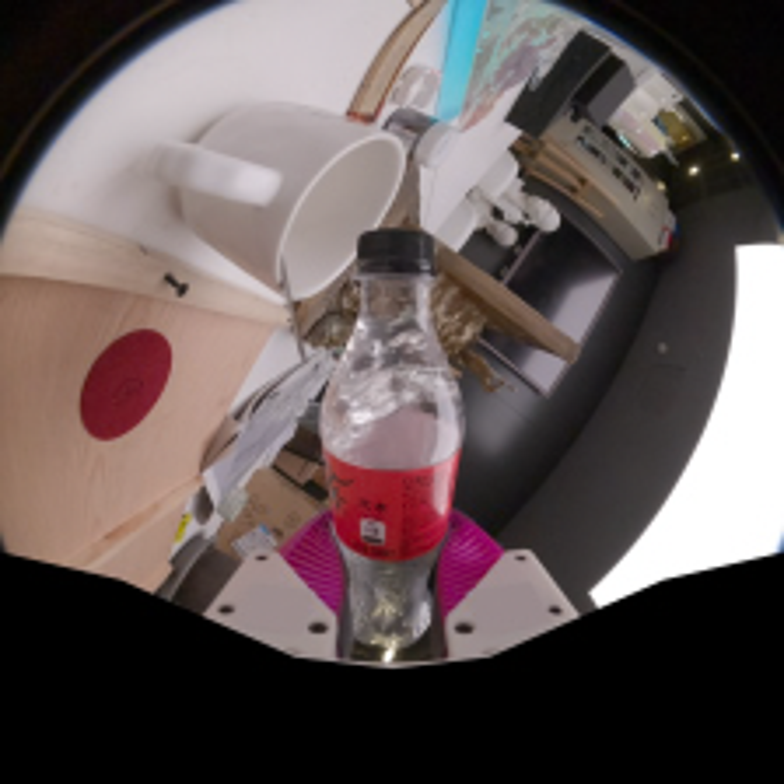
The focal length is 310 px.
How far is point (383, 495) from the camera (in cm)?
9.3
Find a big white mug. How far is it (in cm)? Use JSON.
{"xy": [267, 187], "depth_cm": 7.3}
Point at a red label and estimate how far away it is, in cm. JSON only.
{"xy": [383, 516], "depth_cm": 9.6}
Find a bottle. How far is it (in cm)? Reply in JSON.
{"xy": [393, 425], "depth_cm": 8.8}
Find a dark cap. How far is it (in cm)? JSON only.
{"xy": [383, 250], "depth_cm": 8.7}
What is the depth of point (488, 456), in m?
2.563
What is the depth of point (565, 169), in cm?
176.7
